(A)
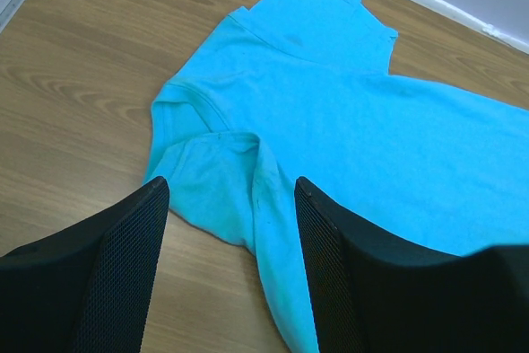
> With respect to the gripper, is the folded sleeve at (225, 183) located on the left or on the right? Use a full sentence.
Relative to my fingers, the folded sleeve at (225, 183) is on my left.
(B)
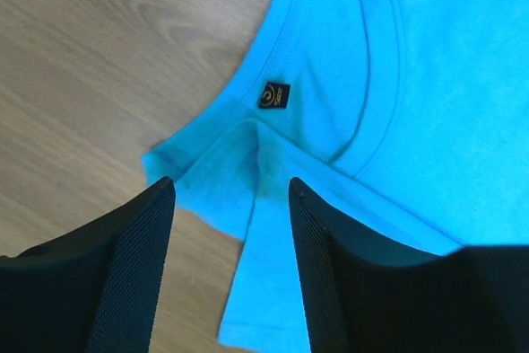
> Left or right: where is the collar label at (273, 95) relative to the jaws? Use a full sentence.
Aligning the TCP with the collar label at (273, 95) requires a shift to the right.
